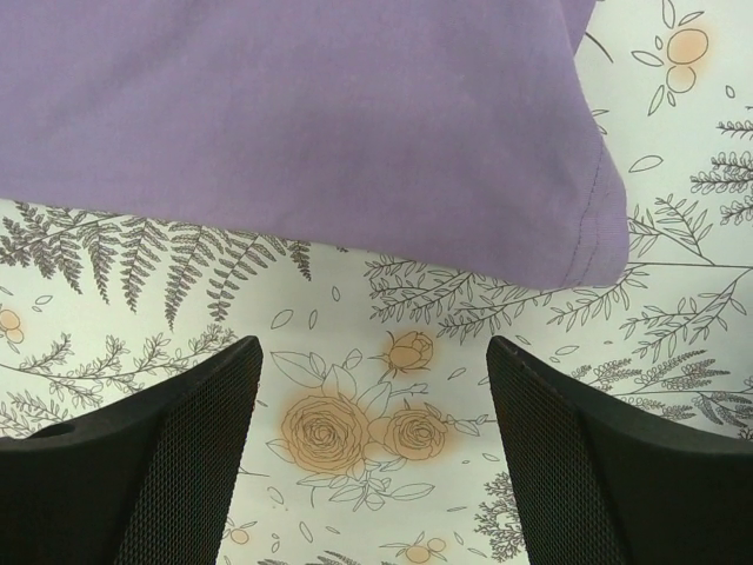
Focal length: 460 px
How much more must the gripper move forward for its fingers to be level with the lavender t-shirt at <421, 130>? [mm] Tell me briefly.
About 73 mm, forward only.
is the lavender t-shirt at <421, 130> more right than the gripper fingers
yes
